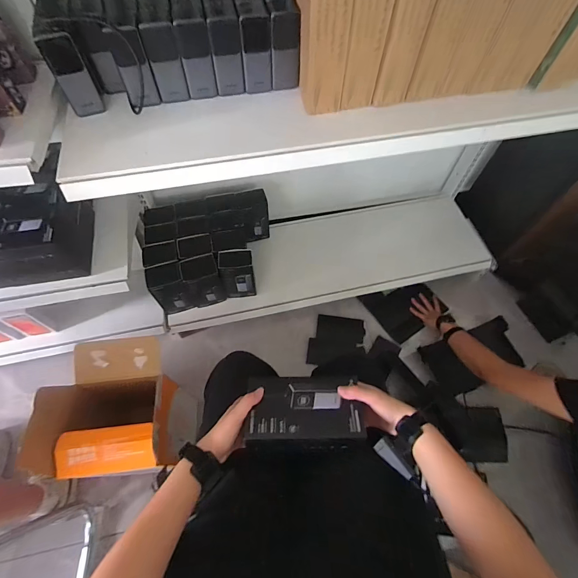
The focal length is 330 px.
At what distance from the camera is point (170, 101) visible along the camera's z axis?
631 mm

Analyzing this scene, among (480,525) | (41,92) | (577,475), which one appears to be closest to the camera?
(480,525)

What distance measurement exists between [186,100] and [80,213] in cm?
39.7

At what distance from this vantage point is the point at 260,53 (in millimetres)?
604

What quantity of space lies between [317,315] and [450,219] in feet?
2.313

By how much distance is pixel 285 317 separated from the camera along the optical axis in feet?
4.214

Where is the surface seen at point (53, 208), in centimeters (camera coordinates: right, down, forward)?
(-52.3, -17.9, 72.2)

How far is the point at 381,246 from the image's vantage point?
4.473 feet

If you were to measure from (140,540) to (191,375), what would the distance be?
791 mm

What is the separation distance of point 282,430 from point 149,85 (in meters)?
0.646

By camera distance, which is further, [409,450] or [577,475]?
[577,475]

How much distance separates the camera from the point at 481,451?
3.750 feet

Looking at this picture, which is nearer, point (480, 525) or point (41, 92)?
point (480, 525)

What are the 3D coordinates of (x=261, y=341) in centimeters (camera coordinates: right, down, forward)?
(-10.5, 20.3, 125.5)

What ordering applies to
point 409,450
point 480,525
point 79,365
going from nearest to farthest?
point 480,525, point 409,450, point 79,365

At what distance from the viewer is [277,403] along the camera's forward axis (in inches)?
20.17

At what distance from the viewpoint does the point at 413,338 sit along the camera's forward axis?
138.2 cm

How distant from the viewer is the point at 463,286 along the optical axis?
1538mm

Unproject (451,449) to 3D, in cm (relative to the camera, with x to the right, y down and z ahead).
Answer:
(22.5, 22.3, 45.0)

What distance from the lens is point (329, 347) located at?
1.275 m

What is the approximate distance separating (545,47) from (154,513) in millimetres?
1052

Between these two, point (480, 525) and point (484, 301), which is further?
point (484, 301)

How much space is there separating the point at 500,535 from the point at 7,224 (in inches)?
39.42
